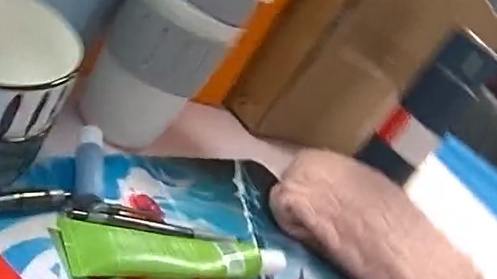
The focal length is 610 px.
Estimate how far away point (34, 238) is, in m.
0.300
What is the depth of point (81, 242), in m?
0.309
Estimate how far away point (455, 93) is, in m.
0.545
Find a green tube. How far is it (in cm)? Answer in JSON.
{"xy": [158, 252], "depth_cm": 33.2}
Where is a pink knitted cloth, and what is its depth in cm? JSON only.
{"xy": [384, 256], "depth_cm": 45.2}
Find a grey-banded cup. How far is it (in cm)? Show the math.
Position in the image: (165, 54)
Endpoints: (112, 19), (211, 75)
Apparent span = sqrt((211 - 112)**2 + (75 - 19)**2) = 114 px
Physical span ~ 7.7 cm
Distance from the camera = focal length * physical span / apparent span = 610 * 7.7 / 114 = 41.2 cm
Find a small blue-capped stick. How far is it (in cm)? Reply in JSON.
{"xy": [90, 155], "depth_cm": 36.3}
